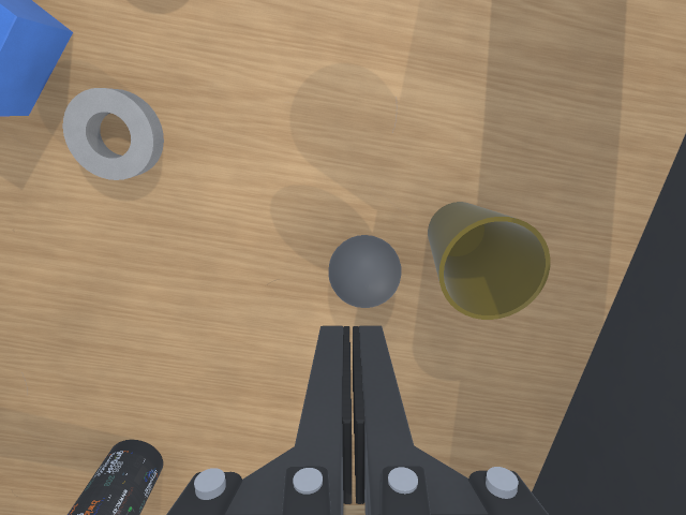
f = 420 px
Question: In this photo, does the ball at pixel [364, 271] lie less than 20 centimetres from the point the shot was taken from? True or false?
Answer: False.

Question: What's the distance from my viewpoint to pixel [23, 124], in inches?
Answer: 12.4 inches.

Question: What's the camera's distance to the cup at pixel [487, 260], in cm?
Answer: 32.4 centimetres.

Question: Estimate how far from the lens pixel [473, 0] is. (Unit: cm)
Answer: 28.9 centimetres.

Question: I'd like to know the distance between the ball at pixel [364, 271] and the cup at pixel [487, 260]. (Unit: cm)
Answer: 10.0 centimetres.

